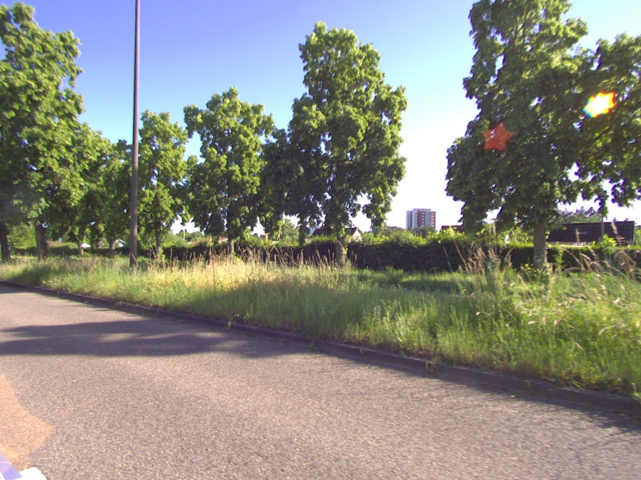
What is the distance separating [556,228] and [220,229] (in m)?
20.8

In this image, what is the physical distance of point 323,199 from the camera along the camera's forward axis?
2442cm

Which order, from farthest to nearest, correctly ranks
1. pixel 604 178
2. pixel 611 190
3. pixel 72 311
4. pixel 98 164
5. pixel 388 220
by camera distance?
pixel 388 220, pixel 98 164, pixel 604 178, pixel 611 190, pixel 72 311

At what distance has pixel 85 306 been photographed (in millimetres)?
10974

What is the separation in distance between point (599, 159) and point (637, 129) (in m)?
5.45

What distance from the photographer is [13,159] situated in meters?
19.9

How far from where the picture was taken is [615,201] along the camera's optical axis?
59.6ft

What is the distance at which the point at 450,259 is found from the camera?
25.2 meters

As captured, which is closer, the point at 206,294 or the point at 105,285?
the point at 206,294

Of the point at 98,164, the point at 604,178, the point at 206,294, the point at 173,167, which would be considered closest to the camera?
the point at 206,294

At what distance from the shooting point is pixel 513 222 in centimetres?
1774

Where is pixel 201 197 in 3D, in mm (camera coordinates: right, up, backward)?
(-8764, 3022, -29975)

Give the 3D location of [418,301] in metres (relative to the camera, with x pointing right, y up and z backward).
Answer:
(1.79, -1.11, -7.58)

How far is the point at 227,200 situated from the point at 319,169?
1005 cm

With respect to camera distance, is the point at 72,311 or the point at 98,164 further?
the point at 98,164

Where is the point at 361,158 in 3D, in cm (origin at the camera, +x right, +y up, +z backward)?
(293, 571, -2981)

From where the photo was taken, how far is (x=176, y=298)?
9248mm

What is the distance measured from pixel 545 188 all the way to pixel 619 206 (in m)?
4.86

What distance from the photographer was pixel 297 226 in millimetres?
26317

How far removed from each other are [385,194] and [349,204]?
13.5ft

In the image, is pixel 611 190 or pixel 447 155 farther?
pixel 447 155

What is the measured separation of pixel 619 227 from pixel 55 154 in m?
32.6

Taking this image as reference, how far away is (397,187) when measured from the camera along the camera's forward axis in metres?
24.5
